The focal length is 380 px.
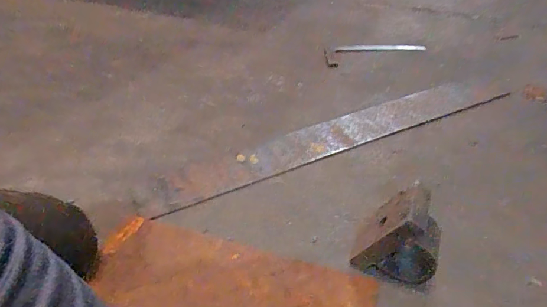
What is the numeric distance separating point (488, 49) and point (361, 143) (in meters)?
0.650

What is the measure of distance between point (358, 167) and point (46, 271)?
0.563m

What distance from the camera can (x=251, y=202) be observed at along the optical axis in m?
0.655

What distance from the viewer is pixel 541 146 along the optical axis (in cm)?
74.5

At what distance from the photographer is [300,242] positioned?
0.581m

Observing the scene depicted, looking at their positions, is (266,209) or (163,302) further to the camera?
(266,209)

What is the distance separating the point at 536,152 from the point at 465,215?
238mm

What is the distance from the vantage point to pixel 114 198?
67.2cm

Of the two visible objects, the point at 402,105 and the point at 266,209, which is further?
the point at 402,105

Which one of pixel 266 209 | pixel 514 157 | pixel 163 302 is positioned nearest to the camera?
pixel 163 302

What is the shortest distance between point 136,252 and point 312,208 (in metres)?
0.284

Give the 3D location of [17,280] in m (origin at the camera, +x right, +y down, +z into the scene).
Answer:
(-0.160, 0.080, 0.239)

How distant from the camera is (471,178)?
0.682 meters

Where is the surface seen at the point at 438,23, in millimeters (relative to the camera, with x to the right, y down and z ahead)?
(635, -503, 1472)

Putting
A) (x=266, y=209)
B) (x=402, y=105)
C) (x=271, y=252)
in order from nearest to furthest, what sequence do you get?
(x=271, y=252)
(x=266, y=209)
(x=402, y=105)

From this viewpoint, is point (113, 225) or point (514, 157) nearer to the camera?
point (113, 225)

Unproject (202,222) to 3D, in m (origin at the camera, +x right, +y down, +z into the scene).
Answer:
(-0.114, 0.112, 0.616)

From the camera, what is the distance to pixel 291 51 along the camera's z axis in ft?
3.739

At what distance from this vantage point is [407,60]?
1106 millimetres

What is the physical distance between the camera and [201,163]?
2.416 feet

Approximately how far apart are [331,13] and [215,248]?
3.877 feet

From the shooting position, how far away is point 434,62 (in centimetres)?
111.8

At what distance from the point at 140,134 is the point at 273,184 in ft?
1.149
